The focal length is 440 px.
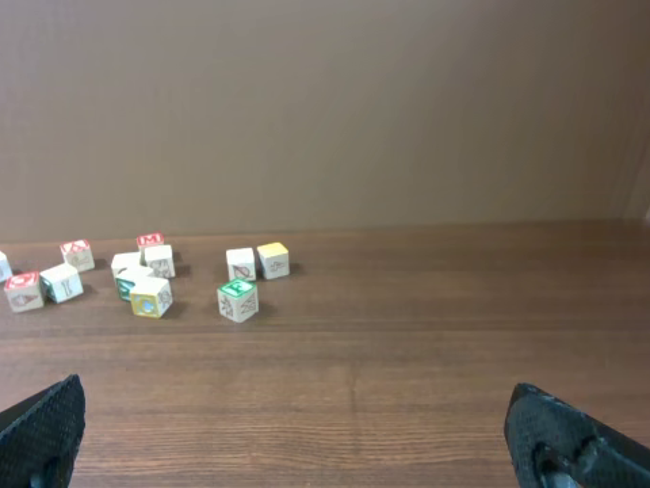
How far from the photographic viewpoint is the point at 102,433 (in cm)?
31.0

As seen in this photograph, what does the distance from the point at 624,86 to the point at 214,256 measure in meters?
0.581

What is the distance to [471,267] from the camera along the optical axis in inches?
21.41

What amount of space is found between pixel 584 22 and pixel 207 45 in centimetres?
46.3

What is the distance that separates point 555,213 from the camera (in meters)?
0.671

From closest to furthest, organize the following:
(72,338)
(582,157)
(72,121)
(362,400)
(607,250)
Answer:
(362,400)
(72,338)
(72,121)
(607,250)
(582,157)

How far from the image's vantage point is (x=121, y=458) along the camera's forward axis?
291 mm

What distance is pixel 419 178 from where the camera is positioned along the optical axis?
62.5 centimetres

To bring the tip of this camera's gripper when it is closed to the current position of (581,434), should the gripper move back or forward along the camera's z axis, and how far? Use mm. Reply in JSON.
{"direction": "back", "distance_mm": 20}

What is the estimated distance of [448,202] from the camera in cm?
64.6

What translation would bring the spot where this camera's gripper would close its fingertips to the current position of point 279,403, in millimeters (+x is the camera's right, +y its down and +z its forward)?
(-29, 89, 246)

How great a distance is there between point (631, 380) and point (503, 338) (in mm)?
99

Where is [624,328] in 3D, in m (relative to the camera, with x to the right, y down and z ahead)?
(0.285, 0.081, 0.436)

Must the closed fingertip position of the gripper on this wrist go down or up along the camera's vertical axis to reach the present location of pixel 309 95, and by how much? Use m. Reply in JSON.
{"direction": "up", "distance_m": 0.225}

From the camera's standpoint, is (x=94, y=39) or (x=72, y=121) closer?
(x=94, y=39)

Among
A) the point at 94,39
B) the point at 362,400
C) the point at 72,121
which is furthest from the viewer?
the point at 72,121

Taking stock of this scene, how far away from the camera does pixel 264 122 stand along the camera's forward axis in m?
0.570

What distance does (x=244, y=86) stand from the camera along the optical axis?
0.548 metres

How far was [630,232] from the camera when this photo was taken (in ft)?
2.092

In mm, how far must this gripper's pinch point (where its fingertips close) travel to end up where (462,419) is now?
278

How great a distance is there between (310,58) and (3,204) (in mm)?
467

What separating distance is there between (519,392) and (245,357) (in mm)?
323

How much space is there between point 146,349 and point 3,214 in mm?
374

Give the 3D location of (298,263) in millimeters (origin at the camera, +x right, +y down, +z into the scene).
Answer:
(-34, 24, 547)

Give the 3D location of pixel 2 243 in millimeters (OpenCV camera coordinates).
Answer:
(-469, -1, 602)

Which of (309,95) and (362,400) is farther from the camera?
(309,95)

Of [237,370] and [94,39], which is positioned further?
[94,39]
